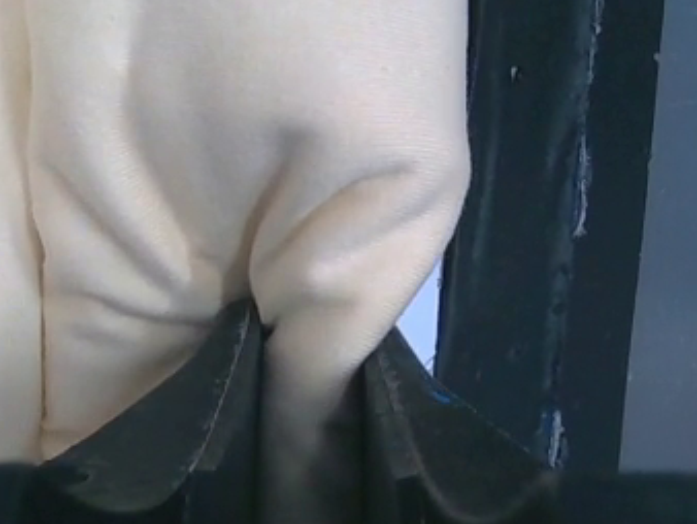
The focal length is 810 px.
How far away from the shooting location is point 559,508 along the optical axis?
1.40 inches

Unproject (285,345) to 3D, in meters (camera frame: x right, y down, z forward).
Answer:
(-0.009, 0.012, 0.119)

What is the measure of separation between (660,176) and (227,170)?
26.0cm

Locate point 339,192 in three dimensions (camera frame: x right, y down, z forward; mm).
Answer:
(-1, -10, 116)

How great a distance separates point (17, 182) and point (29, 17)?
0.091ft

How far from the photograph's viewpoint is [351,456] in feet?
0.395

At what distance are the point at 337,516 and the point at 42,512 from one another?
0.090 metres

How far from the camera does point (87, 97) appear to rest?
0.116 m

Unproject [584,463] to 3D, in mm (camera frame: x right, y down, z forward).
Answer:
(88, 75, 309)

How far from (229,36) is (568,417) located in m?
0.225

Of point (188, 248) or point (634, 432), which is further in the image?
point (634, 432)

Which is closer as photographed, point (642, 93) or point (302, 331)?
point (302, 331)

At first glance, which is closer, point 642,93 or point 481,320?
point 481,320

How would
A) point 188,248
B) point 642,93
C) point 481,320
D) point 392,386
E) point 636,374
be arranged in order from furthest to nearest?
point 636,374 → point 642,93 → point 481,320 → point 188,248 → point 392,386

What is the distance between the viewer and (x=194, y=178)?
0.120m

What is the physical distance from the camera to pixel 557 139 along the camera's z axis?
272 mm

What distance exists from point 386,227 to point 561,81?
0.582ft

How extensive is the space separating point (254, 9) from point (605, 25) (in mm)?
212

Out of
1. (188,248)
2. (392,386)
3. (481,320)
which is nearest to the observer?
(392,386)

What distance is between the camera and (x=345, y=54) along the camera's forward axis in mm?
112

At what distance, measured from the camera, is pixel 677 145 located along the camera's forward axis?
34.3 centimetres

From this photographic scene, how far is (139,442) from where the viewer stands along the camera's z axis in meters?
0.086

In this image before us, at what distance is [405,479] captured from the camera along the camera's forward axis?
0.076 metres
